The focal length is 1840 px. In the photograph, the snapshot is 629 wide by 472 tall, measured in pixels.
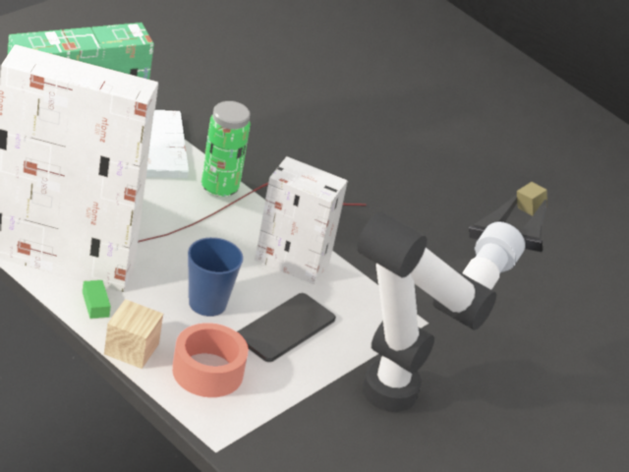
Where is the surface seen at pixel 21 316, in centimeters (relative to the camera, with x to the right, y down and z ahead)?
(-56.9, 15.5, 357.3)

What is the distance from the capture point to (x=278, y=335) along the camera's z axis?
2.660m

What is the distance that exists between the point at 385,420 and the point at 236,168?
0.515m

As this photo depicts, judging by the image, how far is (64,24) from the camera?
320.1 cm

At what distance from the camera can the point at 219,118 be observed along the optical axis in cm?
280.8

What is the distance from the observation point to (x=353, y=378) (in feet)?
8.626

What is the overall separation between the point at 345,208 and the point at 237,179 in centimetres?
18.1

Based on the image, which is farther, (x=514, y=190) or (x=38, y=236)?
(x=514, y=190)

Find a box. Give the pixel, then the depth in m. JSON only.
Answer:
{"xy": [300, 219], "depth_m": 2.713}

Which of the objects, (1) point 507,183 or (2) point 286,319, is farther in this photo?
(1) point 507,183

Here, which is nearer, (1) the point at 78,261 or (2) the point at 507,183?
(1) the point at 78,261

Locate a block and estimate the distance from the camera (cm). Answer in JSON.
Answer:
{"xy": [133, 333], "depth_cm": 254.1}

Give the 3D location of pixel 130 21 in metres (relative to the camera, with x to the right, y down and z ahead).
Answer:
(-0.324, -0.378, 3.241)

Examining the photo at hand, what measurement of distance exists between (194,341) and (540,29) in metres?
1.062

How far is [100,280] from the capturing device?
2.667 metres

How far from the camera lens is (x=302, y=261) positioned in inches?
108.46

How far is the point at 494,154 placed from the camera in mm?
3106

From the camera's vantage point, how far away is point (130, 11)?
3.265m

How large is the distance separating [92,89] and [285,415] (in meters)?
0.519
